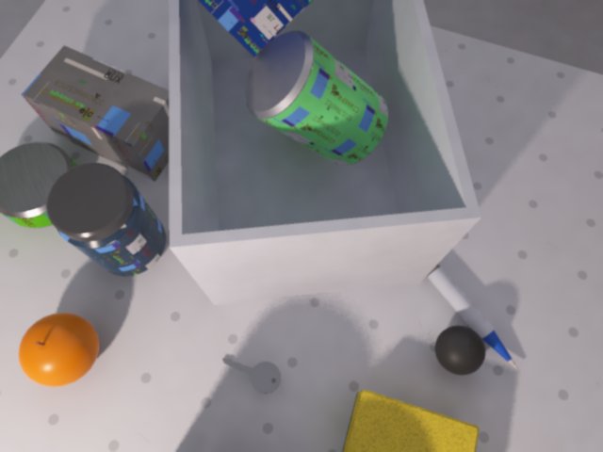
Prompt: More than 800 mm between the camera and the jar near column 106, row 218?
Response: no

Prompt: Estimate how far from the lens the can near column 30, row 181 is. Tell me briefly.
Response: In this image, the depth of the can near column 30, row 181 is roughly 461 mm.

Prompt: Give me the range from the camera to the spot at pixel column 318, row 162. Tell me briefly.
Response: The distance from the camera to the spot at pixel column 318, row 162 is 507 mm.

